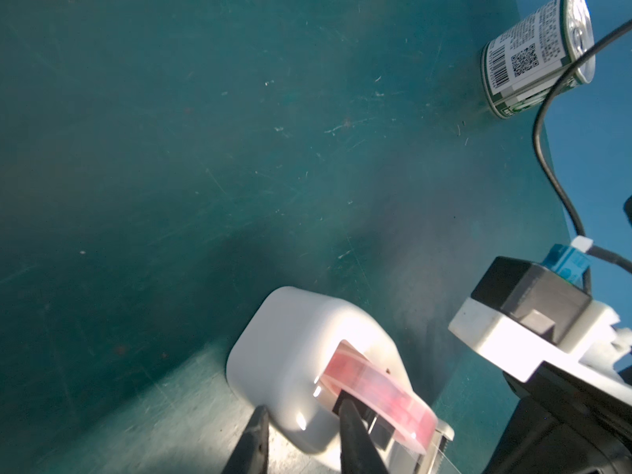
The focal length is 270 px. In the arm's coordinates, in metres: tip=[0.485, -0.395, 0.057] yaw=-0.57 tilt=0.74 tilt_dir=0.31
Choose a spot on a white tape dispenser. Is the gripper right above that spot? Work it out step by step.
White tape dispenser: at (299, 336)
Spot straight below the gripper: (306, 393)
Offset right in the image ≈ -0.001 m
Offset up in the image ≈ 0.018 m
Image right, in the arm's axes = (cos(yaw), sin(yaw)) = (cos(-0.57), sin(-0.57)) = (0.842, -0.540)
Image up, in the arm's axes = (-sin(yaw), cos(yaw)) = (0.540, 0.842)
Move = offset right * image right + offset up * image up = -0.001 * (0.842, -0.540) + 0.018 * (0.540, 0.842) = (0.009, 0.016) m
Goal = tip + move = (0.485, -0.395) + (0.009, 0.016) = (0.494, -0.379) m
Length of the move = sqrt(0.009^2 + 0.016^2) = 0.018 m
Lined up (within 0.02 m)? 0.018 < 0.02, so yes
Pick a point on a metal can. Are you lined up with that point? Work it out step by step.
Metal can: at (537, 58)
Spot straight below the gripper: (306, 393)
Offset right in the image ≈ 0.219 m
Offset up in the image ≈ 0.201 m
Image right, in the arm's axes = (cos(yaw), sin(yaw)) = (cos(-0.57), sin(-0.57)) = (0.842, -0.540)
Image up, in the arm's axes = (-sin(yaw), cos(yaw)) = (0.540, 0.842)
Move = offset right * image right + offset up * image up = 0.219 * (0.842, -0.540) + 0.201 * (0.540, 0.842) = (0.293, 0.051) m
Goal = tip + move = (0.485, -0.395) + (0.293, 0.051) = (0.778, -0.344) m
Length of the move = sqrt(0.293^2 + 0.051^2) = 0.297 m
Lined up (within 0.02 m)? 0.297 >= 0.02, so no
